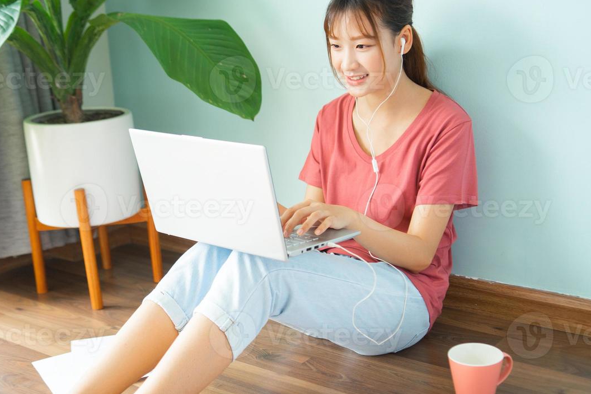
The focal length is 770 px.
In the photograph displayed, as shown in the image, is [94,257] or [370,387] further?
[94,257]

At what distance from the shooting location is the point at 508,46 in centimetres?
176

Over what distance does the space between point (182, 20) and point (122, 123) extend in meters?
0.33

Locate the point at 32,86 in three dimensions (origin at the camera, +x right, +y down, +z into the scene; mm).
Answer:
(-809, -339, 2341)

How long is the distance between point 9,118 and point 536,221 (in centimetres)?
151

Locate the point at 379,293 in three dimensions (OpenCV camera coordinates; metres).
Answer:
(0.17, 0.19, 1.54)

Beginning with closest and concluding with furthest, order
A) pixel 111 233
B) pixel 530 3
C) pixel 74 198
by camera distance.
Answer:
pixel 530 3
pixel 74 198
pixel 111 233

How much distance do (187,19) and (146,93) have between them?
50 cm

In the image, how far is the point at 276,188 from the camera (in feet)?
7.36

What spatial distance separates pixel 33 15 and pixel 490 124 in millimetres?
1192

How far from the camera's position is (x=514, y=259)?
6.17 feet

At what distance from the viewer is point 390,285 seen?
155 cm

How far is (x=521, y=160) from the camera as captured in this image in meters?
1.81

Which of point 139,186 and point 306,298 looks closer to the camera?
point 306,298

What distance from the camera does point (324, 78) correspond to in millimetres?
2054

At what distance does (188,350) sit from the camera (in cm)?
133

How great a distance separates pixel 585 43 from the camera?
167 centimetres

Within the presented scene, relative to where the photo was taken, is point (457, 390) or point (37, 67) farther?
point (37, 67)

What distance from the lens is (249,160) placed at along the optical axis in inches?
50.5

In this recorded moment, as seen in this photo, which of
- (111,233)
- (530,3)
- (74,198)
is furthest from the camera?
(111,233)

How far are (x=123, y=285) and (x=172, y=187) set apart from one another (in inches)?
35.4

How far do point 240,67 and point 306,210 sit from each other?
0.72m

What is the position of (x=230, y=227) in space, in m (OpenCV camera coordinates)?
(-0.12, 0.06, 1.41)
